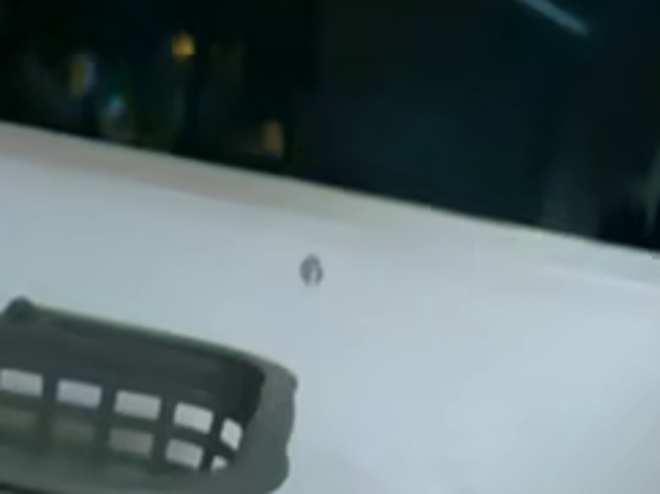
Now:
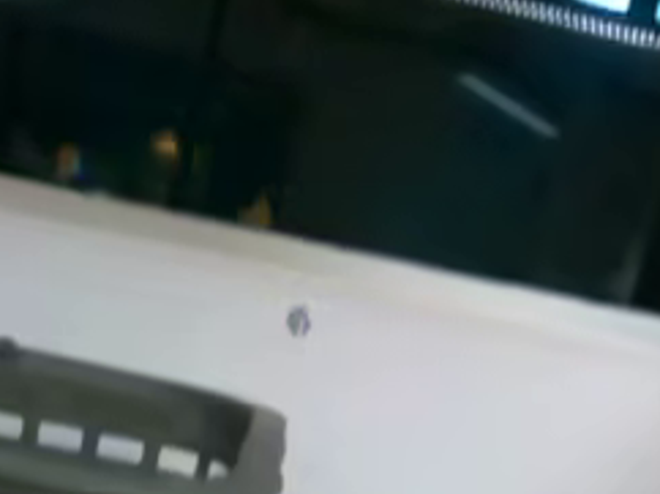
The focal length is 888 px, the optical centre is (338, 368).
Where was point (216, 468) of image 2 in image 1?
[230, 427]
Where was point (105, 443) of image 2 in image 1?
[122, 399]
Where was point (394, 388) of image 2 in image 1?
[405, 335]
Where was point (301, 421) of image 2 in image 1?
[313, 369]
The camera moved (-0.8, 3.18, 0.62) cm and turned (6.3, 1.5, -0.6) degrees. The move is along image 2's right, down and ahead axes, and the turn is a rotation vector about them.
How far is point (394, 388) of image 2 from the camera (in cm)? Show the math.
Same point in image 1: (405, 335)
Lens distortion: small
With the camera's turn undone = (405, 335) rotated by (-6.3, -1.5, 0.6) degrees = (382, 433)
Disparity in y = 433 - 388 = 45 px
Pixels from centre = 433 - 368 = 65 px
Depth = (focal length * move down - pixels from centre * move ahead) / disparity = (888 * 3.18 - 65 * 0.62) / 45 = (2823.84 - 40.3) / 45 = 2783.54 / 45 = 61.9 cm
